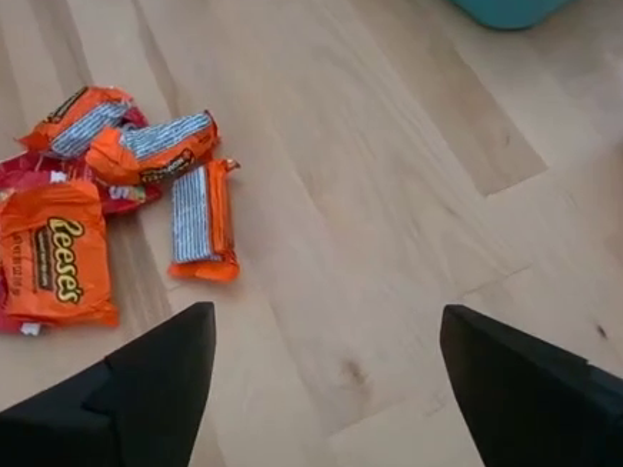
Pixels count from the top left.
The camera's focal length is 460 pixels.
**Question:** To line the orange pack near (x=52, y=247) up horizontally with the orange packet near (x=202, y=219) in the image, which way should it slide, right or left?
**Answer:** right

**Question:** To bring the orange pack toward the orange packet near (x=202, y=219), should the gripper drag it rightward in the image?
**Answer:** yes

